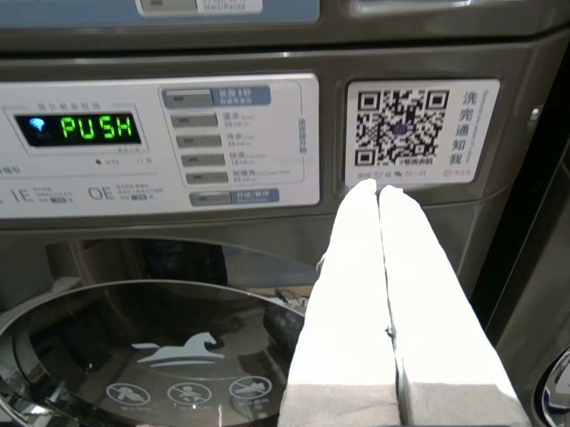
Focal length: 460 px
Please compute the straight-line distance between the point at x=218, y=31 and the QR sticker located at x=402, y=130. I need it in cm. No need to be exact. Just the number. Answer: 13
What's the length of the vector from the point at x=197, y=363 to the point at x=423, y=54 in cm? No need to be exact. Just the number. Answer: 42
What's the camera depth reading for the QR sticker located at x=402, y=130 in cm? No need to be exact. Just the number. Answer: 31
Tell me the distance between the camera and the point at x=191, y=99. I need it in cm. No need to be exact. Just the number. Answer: 28
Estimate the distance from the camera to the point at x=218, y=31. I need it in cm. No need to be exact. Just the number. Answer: 26
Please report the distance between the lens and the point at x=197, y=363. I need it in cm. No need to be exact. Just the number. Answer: 54
